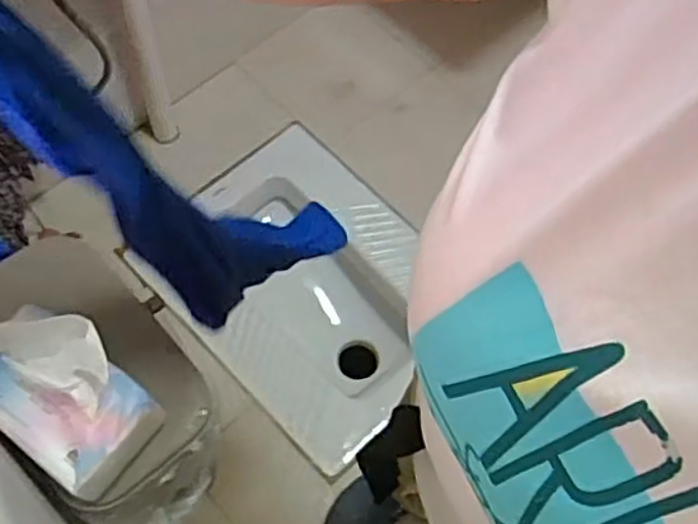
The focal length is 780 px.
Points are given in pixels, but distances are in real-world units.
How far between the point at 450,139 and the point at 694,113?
148.3cm

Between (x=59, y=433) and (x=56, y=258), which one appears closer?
(x=59, y=433)

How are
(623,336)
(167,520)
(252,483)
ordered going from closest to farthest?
(623,336)
(167,520)
(252,483)

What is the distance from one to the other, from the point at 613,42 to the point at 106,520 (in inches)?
23.15

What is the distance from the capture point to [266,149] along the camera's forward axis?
1.621 m

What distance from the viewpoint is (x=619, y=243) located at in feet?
0.738

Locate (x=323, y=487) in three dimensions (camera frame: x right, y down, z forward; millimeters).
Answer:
(-42, 370, 1280)

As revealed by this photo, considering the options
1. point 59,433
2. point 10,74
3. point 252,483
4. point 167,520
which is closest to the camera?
point 10,74

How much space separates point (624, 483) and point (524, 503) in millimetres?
41

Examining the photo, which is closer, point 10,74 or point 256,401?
point 10,74

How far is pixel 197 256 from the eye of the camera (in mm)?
634

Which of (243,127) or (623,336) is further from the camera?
(243,127)

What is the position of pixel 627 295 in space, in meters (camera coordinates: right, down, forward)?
(0.080, 0.010, 0.227)

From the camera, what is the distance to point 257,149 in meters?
1.622

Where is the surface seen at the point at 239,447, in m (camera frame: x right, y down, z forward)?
(-0.177, 0.299, 1.259)

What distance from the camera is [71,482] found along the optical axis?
0.597 metres

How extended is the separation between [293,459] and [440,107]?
79.9cm

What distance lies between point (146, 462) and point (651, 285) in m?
0.545

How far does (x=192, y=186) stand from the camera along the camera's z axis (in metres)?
1.605

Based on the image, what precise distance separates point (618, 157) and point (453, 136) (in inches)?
57.58

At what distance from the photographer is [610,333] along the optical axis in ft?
0.756

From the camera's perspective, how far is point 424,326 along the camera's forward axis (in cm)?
28.9

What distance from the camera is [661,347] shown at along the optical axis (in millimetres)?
221
